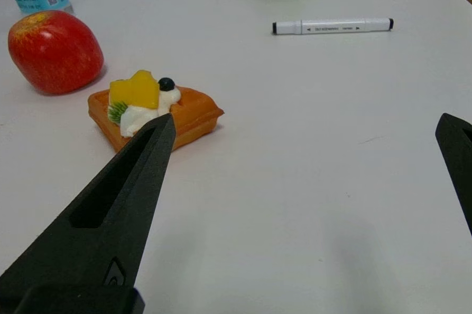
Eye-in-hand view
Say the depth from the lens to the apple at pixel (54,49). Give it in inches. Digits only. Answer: 12.0
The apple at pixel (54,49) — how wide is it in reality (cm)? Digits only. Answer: 7.3
